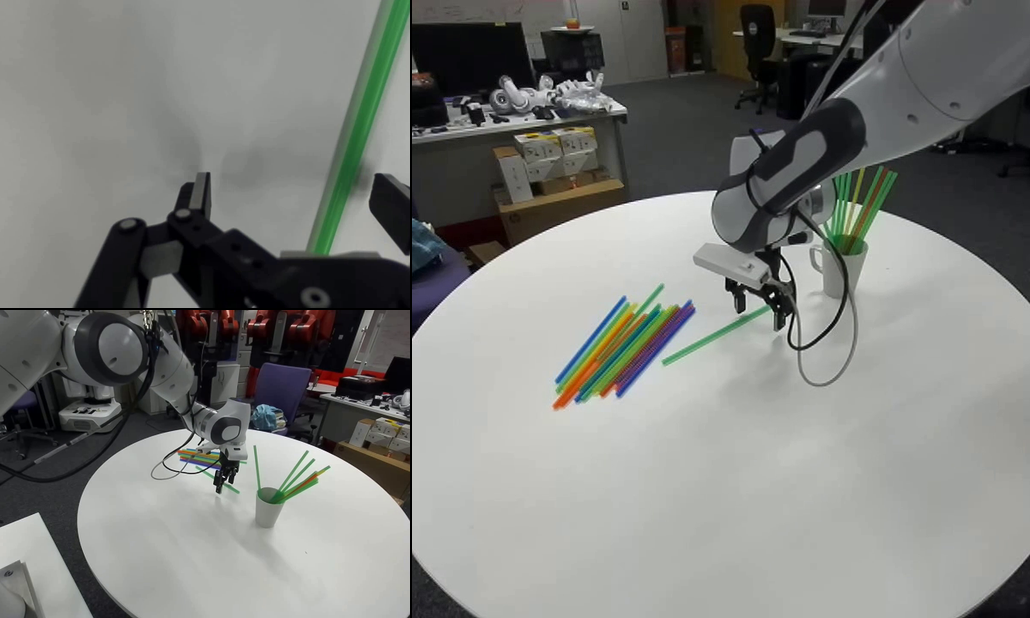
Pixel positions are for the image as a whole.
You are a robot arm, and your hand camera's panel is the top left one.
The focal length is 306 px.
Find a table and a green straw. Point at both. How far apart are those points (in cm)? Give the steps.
Table: pixel (37, 97), depth ≈ 15.6 cm
Green straw: pixel (366, 115), depth ≈ 15.3 cm
Gap in the image plane ≈ 16.7 cm
Depth gap = 15.6 - 15.3 = 0.3 cm
Distance = sqrt(gap in the image plane^2 + depth gap^2) = sqrt(16.7^2 + 0.3^2) = 16.7 cm
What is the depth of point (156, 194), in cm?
17.1
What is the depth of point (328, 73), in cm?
14.7
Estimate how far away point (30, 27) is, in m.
0.145
